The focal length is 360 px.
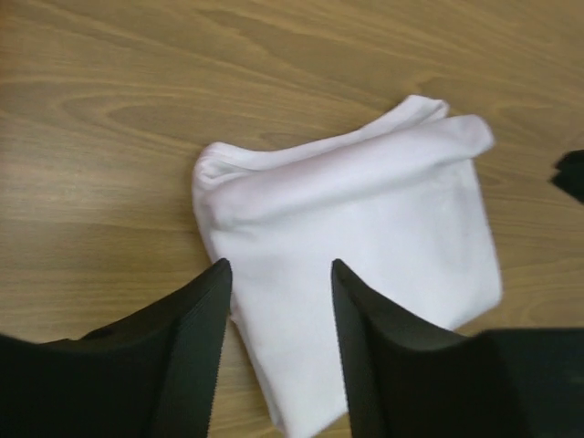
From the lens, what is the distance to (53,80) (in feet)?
0.641

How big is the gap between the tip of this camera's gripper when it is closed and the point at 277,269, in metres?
0.081

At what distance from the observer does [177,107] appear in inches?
8.83

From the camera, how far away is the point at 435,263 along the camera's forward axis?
0.949 feet

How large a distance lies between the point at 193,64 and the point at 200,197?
0.287ft

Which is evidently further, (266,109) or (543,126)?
(543,126)

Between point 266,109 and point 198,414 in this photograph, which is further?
point 266,109

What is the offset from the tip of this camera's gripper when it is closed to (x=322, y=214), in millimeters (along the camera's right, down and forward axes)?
(25, -24, 93)

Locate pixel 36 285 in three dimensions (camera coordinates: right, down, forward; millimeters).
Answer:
(-142, 34, 194)

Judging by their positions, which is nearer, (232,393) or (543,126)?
(232,393)

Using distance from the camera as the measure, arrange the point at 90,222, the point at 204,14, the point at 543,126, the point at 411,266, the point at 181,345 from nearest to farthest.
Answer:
the point at 181,345, the point at 90,222, the point at 204,14, the point at 411,266, the point at 543,126

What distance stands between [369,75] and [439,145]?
0.084m

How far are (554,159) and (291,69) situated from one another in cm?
33.5

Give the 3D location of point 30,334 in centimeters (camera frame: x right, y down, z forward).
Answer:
(-14.5, 6.1, 19.4)

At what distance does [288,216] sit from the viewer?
0.225 m

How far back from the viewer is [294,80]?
259 mm

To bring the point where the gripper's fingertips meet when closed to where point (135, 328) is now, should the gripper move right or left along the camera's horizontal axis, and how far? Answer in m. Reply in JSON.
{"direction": "left", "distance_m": 0.029}

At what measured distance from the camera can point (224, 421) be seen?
24.3 centimetres

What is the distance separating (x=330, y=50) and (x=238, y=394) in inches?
10.27

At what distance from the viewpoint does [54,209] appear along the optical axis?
7.76 inches

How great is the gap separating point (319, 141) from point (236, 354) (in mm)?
162

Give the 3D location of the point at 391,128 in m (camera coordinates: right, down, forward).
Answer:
(0.078, -0.076, 0.287)

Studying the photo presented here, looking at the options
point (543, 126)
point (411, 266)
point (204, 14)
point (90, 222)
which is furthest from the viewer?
point (543, 126)

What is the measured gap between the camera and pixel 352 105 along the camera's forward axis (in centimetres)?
28.1

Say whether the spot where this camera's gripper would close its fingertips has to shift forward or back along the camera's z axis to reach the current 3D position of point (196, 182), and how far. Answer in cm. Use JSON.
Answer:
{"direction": "forward", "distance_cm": 6.7}

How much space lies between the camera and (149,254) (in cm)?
21.9

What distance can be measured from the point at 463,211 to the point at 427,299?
0.081 m
